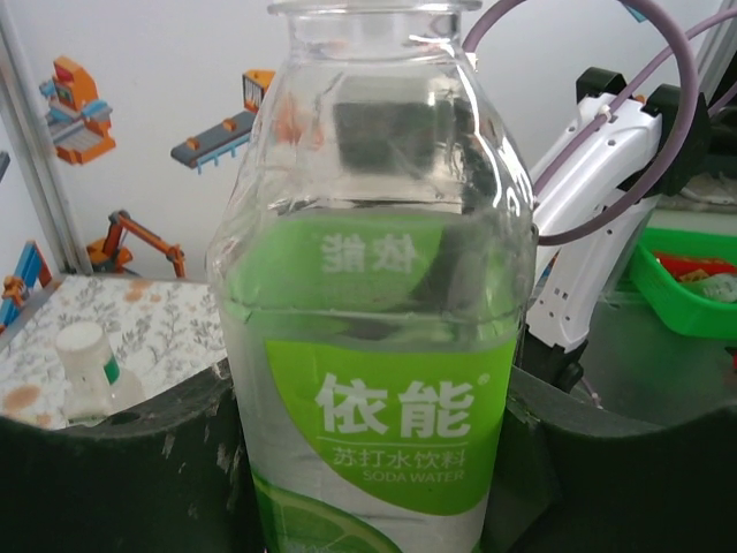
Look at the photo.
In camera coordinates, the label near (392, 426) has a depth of 74 millimetres.
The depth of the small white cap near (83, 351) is 389 millimetres.
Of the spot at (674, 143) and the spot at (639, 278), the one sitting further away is the spot at (639, 278).
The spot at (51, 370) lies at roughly 618 millimetres from the camera.
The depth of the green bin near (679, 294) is 756 millimetres.
